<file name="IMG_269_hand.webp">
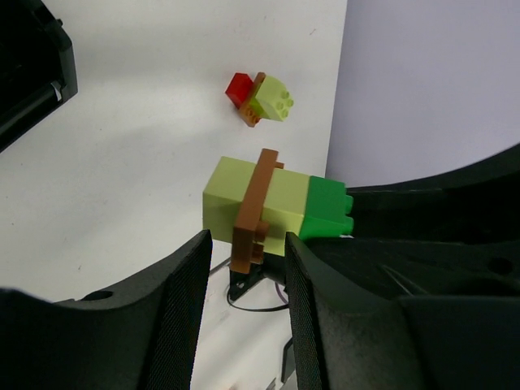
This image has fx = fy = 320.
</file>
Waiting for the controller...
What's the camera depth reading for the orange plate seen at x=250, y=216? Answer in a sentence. Relative to the camera, the orange plate seen at x=250, y=216 sits at a depth of 0.140 metres.
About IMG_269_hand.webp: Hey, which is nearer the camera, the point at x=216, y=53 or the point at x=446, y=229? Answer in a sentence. Comparing the point at x=216, y=53 and the point at x=446, y=229, the smaller distance from the camera belongs to the point at x=446, y=229.
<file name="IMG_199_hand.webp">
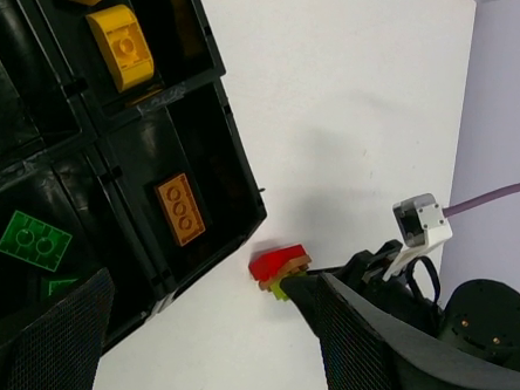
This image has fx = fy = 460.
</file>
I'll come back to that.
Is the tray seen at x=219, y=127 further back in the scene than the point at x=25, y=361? Yep.
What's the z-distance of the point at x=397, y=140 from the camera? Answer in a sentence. Measured from the camera, the point at x=397, y=140 is 0.710 metres away.
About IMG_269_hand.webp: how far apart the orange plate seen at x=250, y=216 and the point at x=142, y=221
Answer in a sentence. Going straight from the orange plate seen at x=250, y=216 to the point at x=142, y=221 covers 0.245 metres.
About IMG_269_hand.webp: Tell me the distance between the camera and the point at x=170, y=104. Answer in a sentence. Seen from the camera, the point at x=170, y=104 lies at a depth of 0.334 metres.
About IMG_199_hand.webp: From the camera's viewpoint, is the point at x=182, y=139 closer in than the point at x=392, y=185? Yep.
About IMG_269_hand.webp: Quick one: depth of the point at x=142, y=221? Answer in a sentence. Seen from the camera, the point at x=142, y=221 lies at a depth of 0.350 metres.
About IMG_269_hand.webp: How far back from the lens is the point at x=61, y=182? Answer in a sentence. The point at x=61, y=182 sits 0.268 metres from the camera.
